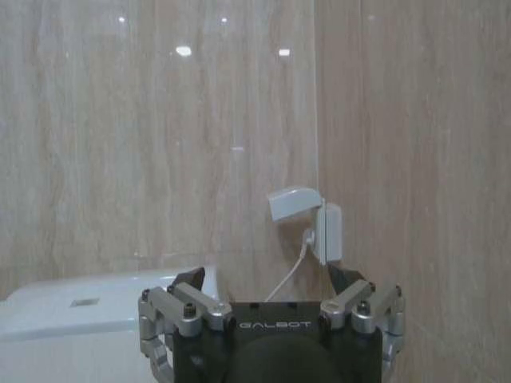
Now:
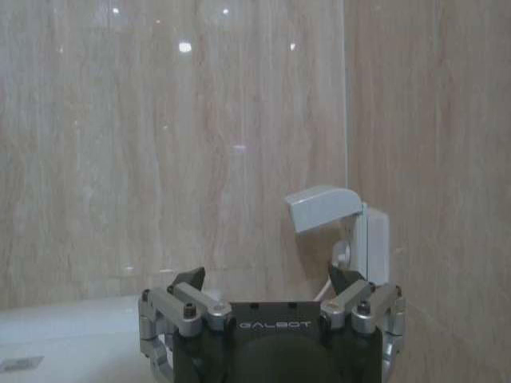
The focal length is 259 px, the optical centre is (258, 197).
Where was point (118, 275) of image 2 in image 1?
[137, 256]
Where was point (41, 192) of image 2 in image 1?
[78, 191]
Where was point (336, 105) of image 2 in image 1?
[309, 121]
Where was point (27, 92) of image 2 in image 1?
[66, 113]
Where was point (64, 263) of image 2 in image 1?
[95, 246]
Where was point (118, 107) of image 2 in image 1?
[137, 124]
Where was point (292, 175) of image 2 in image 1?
[274, 177]
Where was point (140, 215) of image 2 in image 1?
[154, 209]
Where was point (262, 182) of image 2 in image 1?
[250, 183]
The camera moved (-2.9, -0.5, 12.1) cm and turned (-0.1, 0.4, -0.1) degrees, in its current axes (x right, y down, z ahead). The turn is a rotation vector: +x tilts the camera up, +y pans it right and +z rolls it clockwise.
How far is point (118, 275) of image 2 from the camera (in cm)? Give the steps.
Same point in image 1: (137, 256)
Lens distortion: small, but non-square pixels can throw off triangulation
Estimated depth ≈ 43.3 cm
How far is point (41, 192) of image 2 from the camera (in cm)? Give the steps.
Same point in image 1: (78, 191)
Lens distortion: small
Without the rotation = (78, 191) rotated by (0.1, -0.4, 0.1) degrees = (75, 190)
Disparity in x = 75 - 41 = 34 px
Pixels from centre = 75 - 258 = -183 px
Depth = (focal length * move right - pixels from centre * move ahead) / disparity = (259 * (-2.9) - (-183) * 12.1) / 34 = (-751.1 - (-2214.3)) / 34 = 1463.2 / 34 = 43.0 cm
